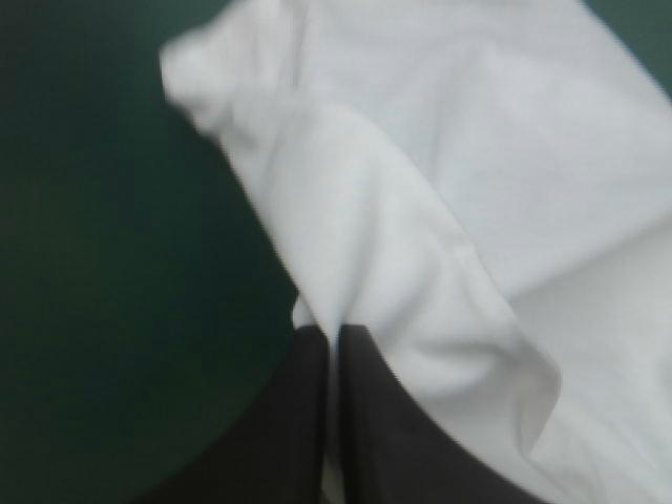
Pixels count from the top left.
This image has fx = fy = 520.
the spot at [171, 485] distance to camera ... 6.1 centimetres
3D distance between the spot at [383, 482] and the spot at [140, 74] ... 22.9 centimetres
further back: the spot at [276, 440] or the spot at [328, 326] ... the spot at [328, 326]
